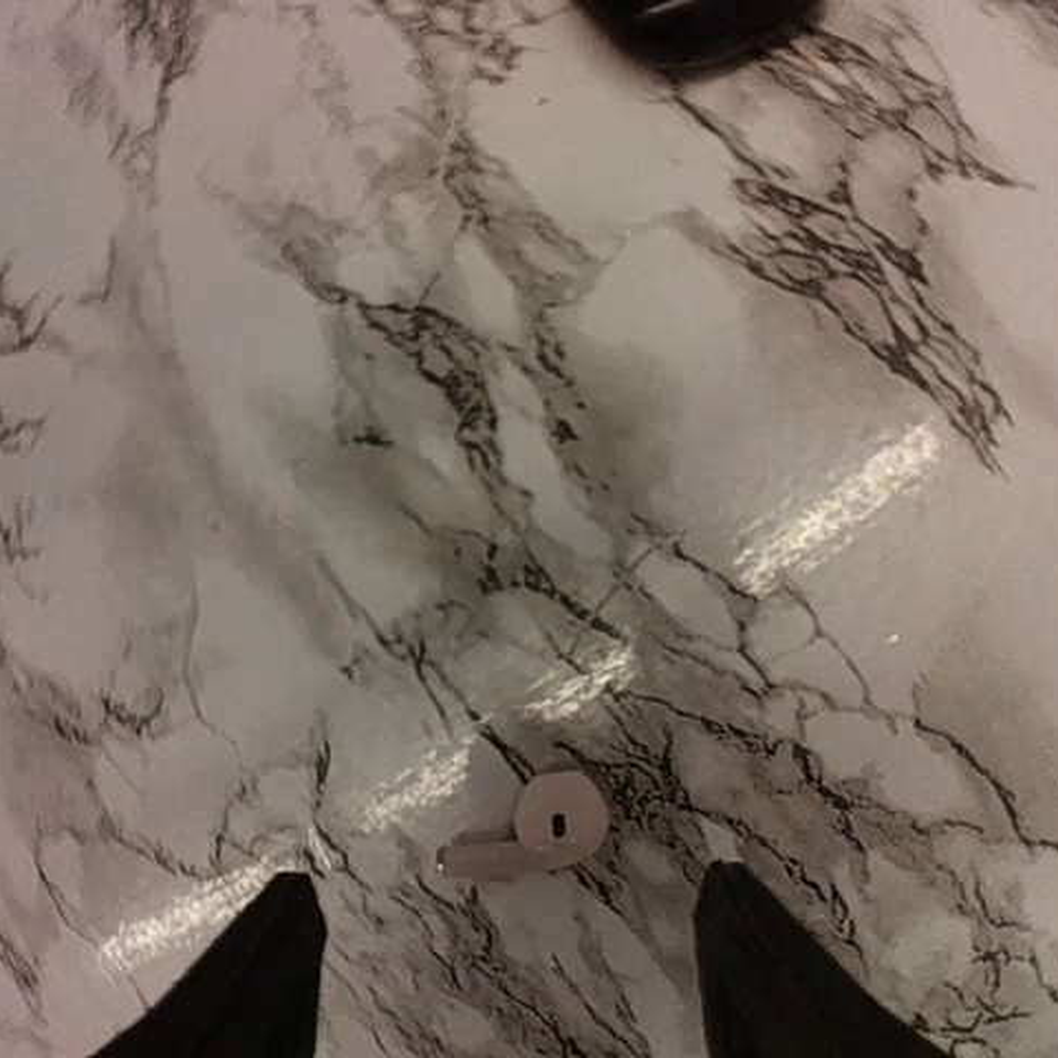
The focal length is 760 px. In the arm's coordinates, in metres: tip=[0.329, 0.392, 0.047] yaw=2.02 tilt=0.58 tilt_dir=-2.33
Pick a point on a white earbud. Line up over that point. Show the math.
White earbud: at (560, 814)
Going straight down, the gripper lands at: (546, 851)
Error right in the image ≈ 0.002 m
Error up in the image ≈ 0.007 m
Image right, in the arm's axes = (cos(yaw), sin(yaw)) = (cos(2.02), sin(2.02)) = (-0.434, 0.901)
Image up, in the arm's axes = (-sin(yaw), cos(yaw)) = (-0.901, -0.434)
Move = error right × image right + error up × image up = 0.002 × (-0.434, 0.901) + 0.007 × (-0.901, -0.434) = (-0.007, -0.001) m
Goal = tip + move = (0.329, 0.392) + (-0.007, -0.001) = (0.322, 0.391) m
Distance to move = √((-0.007)² + (-0.001)²) = 0.007 m
Already lined up (within 0.02 m)? 0.007 < 0.02, so yes
